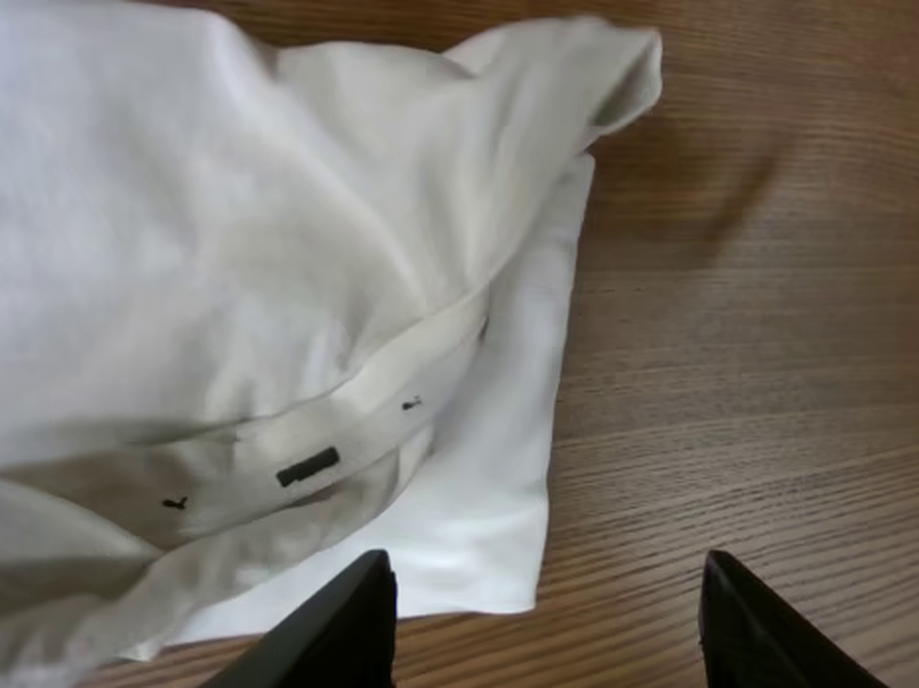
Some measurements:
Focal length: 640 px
The gripper's remaining advance to be level with the white fabric at (251, 229) is 0.10 meters.
To center the white fabric at (251, 229) on the tool axis, the gripper moves 0.08 meters to the left and 0.03 meters up.
